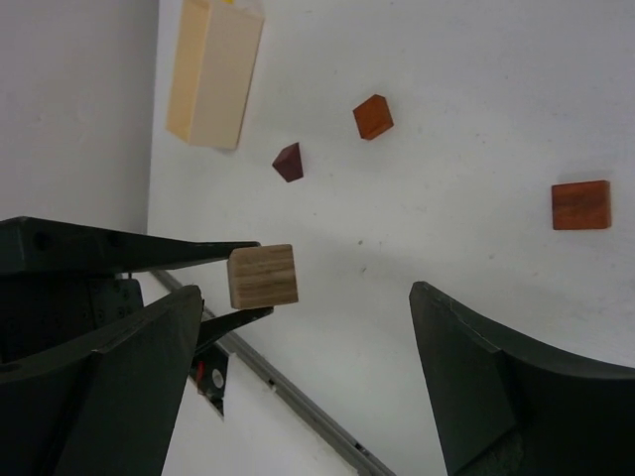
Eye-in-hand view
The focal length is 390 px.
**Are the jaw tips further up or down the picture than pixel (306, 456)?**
Up

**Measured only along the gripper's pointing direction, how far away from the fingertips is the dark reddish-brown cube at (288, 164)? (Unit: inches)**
~10.4 inches

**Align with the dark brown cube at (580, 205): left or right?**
Right

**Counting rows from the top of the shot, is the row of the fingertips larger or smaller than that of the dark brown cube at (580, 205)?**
Larger

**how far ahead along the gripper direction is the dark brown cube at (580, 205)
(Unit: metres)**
~0.089 metres

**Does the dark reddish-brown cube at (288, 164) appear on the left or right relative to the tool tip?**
Left

